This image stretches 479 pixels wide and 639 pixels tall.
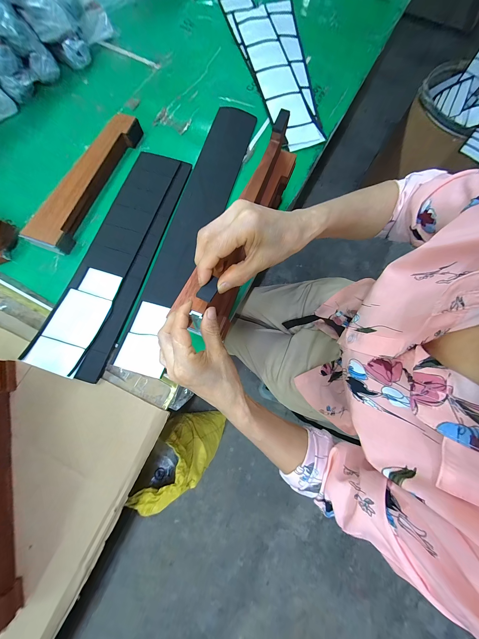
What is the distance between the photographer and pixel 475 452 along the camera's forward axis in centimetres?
12.4

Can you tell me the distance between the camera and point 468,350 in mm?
158

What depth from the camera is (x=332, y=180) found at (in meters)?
1.34

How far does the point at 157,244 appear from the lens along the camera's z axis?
1.436ft

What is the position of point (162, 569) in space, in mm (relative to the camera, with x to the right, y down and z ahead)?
(-312, 1019, 876)

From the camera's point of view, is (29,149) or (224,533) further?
(224,533)

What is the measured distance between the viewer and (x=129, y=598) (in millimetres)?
867

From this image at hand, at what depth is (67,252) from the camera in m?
0.44

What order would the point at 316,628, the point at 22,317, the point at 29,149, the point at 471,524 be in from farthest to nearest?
the point at 316,628
the point at 29,149
the point at 22,317
the point at 471,524

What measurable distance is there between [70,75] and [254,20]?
1.699 ft

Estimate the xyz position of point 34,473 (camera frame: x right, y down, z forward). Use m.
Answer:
(-0.321, 0.242, 0.338)

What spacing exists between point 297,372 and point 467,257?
0.37 metres

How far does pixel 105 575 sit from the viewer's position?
2.801 ft

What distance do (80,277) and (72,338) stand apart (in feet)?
0.40

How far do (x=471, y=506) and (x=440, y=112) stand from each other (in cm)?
125.3

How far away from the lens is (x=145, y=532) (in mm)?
889

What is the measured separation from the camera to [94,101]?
545 mm

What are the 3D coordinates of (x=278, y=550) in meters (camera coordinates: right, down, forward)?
(0.160, 0.944, 0.879)

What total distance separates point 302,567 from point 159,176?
144.9 centimetres

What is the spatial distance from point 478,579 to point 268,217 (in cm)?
28.2

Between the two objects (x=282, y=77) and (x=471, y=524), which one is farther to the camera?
(x=282, y=77)

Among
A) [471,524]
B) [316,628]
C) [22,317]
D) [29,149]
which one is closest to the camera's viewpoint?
[471,524]

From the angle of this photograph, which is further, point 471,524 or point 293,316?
point 293,316
